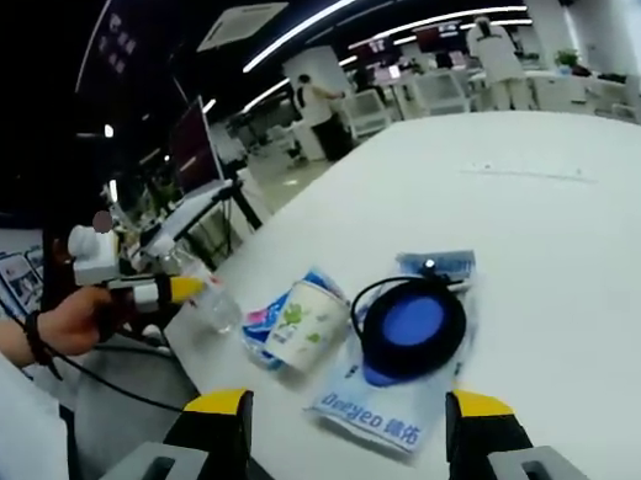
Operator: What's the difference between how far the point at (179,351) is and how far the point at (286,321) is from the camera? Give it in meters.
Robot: 0.157 m.
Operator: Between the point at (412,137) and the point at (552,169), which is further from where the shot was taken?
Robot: The point at (412,137).
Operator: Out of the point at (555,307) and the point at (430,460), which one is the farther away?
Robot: The point at (555,307).
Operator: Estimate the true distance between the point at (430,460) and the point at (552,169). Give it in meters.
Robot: 0.516 m.
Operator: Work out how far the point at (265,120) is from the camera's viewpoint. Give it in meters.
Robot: 4.563 m.
